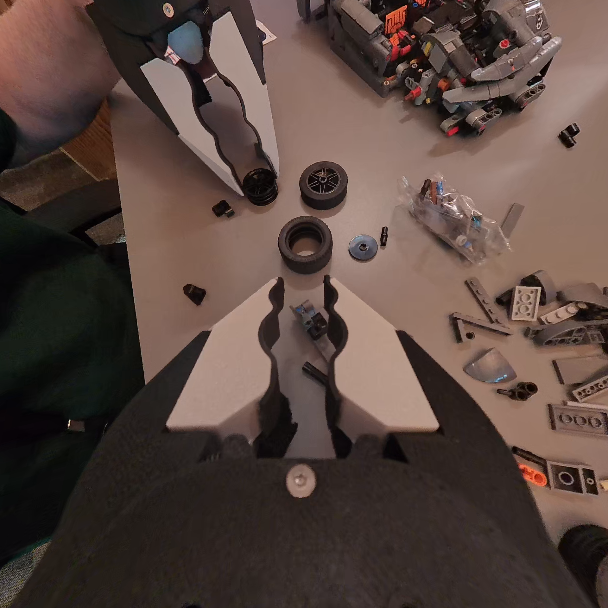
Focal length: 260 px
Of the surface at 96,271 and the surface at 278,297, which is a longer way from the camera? surface at 96,271
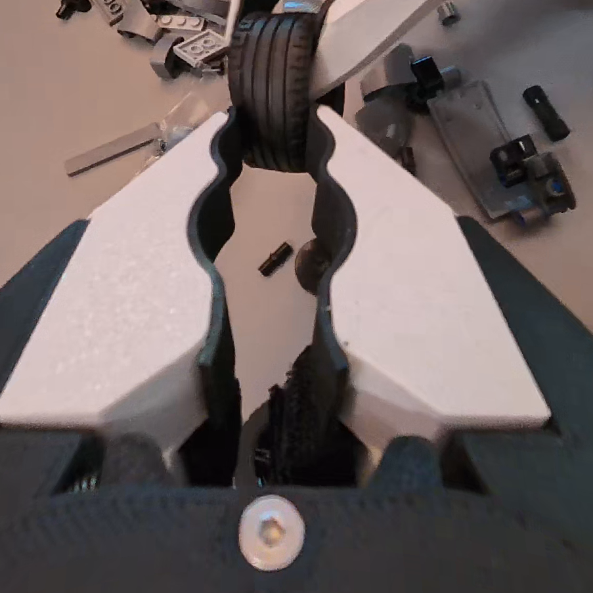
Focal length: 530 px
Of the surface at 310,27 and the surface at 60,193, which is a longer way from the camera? surface at 60,193
